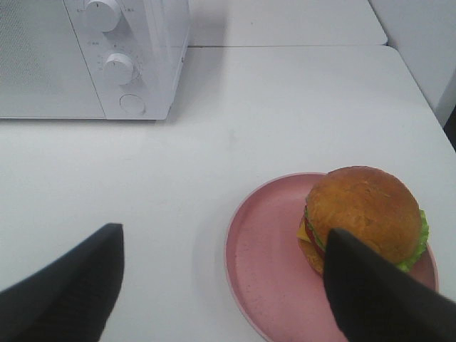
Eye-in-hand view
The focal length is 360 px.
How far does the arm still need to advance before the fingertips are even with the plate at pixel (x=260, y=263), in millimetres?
About 207 millimetres.

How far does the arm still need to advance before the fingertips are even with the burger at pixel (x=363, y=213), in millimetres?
About 157 millimetres.

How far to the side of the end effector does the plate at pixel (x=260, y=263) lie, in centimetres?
For the plate at pixel (x=260, y=263): 3.8 centimetres right.

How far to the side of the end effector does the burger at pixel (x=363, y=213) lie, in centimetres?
I'd say 11.5 centimetres right.

